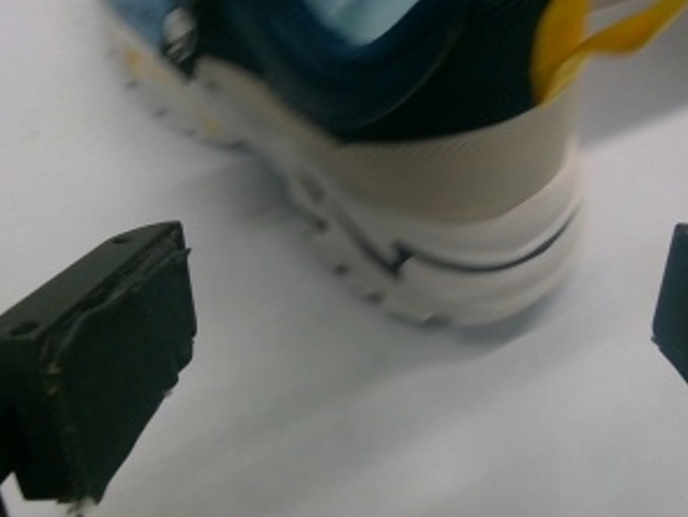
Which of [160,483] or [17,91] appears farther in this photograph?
[17,91]

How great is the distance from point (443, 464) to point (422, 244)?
2.49 inches

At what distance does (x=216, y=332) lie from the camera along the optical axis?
6.24 inches

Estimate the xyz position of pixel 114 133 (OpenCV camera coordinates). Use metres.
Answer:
(-0.082, -0.045, 0.188)

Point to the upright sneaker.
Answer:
(390, 147)

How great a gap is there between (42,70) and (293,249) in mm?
123

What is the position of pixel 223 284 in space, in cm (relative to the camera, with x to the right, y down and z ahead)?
(-3.8, 0.8, 16.5)

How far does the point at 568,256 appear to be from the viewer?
0.164 m

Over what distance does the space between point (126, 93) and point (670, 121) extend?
0.696 feet

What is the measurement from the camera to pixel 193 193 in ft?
0.583

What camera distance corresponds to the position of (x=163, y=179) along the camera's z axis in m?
0.180

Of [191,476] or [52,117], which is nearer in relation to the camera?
[191,476]

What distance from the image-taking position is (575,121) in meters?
0.188

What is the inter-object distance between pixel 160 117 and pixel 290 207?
6.2cm

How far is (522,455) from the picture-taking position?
141 mm

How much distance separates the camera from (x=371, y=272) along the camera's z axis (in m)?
0.154

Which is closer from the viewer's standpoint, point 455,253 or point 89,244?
point 455,253

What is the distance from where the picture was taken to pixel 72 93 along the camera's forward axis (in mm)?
196
